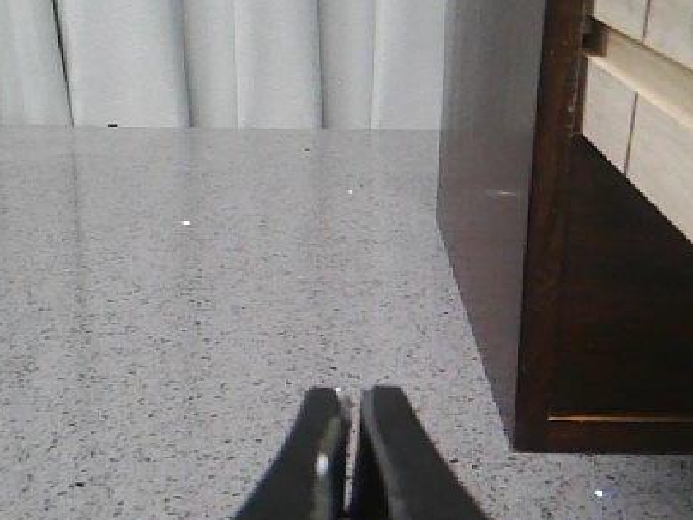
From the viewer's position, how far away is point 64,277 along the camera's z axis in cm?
44.8

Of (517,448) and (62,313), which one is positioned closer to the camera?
(517,448)

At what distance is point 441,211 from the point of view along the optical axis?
50.6 cm

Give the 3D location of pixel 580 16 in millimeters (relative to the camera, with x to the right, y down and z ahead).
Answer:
(70, -72, 248)

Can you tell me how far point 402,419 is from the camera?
0.102 metres

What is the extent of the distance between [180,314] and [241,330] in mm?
34

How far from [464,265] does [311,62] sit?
387mm

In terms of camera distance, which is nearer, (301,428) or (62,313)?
(301,428)

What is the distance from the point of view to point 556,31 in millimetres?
249

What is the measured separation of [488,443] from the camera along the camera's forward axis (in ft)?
1.016

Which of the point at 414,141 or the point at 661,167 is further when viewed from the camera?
the point at 414,141

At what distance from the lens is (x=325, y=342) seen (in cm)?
38.0

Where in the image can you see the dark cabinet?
(498, 139)

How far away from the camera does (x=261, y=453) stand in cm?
30.3

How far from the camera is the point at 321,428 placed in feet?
0.325

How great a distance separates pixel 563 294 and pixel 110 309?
0.742ft

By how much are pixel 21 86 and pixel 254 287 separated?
1.424 ft

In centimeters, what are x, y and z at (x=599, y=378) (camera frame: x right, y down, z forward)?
(8.7, 4.0, 29.3)
